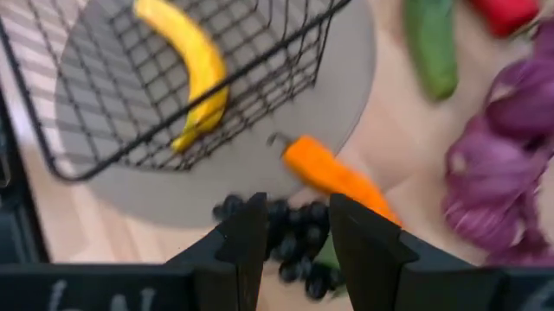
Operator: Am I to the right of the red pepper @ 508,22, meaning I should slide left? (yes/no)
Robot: no
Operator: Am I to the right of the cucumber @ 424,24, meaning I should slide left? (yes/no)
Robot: no
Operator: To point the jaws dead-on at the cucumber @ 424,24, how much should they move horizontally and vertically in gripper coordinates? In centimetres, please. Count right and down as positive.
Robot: [12.0, -7.7]
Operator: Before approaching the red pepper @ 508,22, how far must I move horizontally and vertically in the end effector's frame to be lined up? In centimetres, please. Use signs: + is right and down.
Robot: [18.9, -7.9]
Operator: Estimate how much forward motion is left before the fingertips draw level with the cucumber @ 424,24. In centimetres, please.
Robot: 17.5
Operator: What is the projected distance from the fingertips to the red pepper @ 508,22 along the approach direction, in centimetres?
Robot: 17.0
